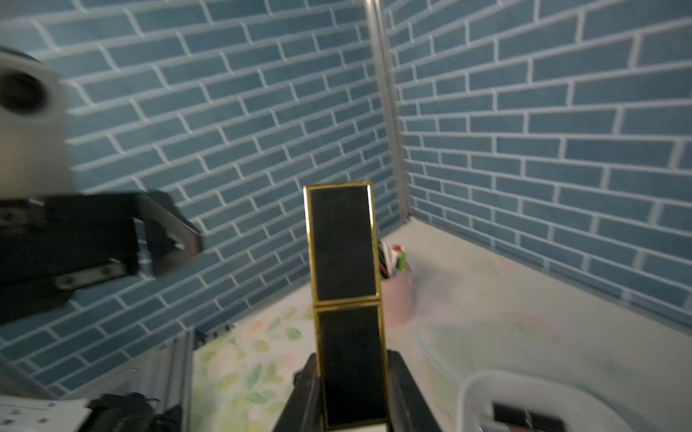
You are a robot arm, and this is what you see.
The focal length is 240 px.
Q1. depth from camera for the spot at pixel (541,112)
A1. Looks like 43.9 centimeters.

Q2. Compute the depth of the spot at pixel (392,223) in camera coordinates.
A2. Roughly 89.8 centimeters.

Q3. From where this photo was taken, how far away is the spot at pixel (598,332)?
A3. It's 38.9 centimeters away.

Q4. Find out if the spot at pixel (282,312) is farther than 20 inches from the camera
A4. yes

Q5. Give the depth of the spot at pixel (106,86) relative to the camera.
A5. About 43.5 centimeters.

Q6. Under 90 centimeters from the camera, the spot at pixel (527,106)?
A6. yes

